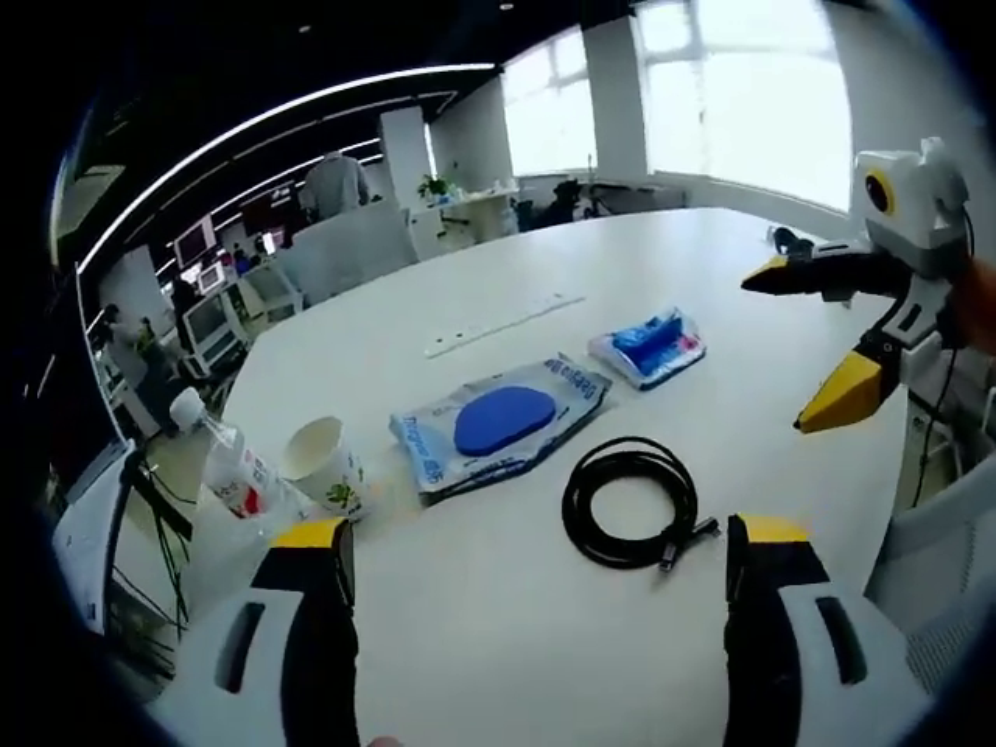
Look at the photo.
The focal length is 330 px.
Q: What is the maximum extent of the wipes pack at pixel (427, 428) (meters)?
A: 0.207 m.
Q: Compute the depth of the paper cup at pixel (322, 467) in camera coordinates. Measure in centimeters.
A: 21.1 cm.
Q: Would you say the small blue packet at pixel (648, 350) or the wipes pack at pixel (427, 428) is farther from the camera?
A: The small blue packet.
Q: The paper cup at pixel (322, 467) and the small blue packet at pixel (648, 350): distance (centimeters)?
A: 36.6 cm.
